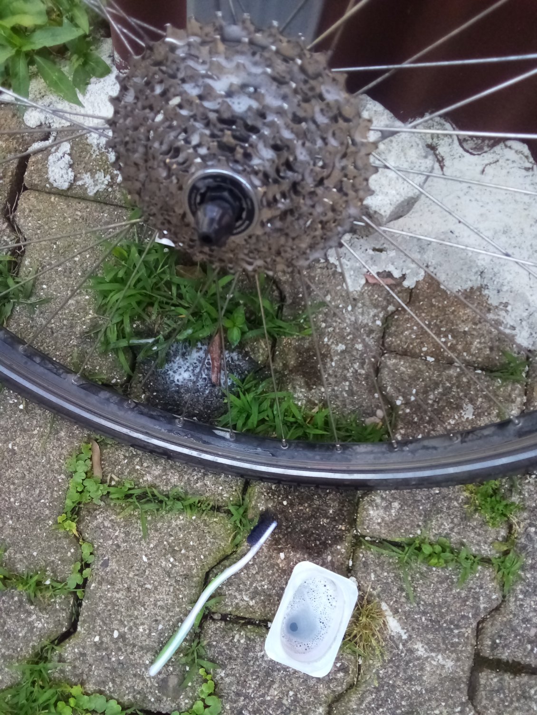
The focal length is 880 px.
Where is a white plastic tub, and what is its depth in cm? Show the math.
Pixel: (311, 620)
Edge pixels: (295, 668), (328, 570)
Apparent size = sqrt((328 - 295)^2 + (668 - 570)^2) = 103 px
Physical size ≈ 8.8 cm
Distance from the camera = focal length * physical size / apparent size = 880 * 8.8 / 103 = 75.2 cm
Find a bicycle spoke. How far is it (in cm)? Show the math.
Pixel: (320, 361)
Edge pixels: (300, 269), (339, 450)
Apparent size = sqrt((339 - 300)^2 + (450 - 269)^2) = 185 px
Physical size ≈ 15.1 cm
Distance from the camera = focal length * physical size / apparent size = 880 * 15.1 / 185 = 71.8 cm
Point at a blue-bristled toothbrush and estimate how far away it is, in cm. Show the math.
Pixel: (210, 588)
Edge pixels: (149, 672), (272, 520)
Apparent size = sqrt((272 - 149)^2 + (672 - 520)^2) = 196 px
Physical size ≈ 16.6 cm
Distance from the camera = focal length * physical size / apparent size = 880 * 16.6 / 196 = 74.5 cm
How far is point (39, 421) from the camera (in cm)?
78.6
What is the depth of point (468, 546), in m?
0.745
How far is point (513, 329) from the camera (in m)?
0.749
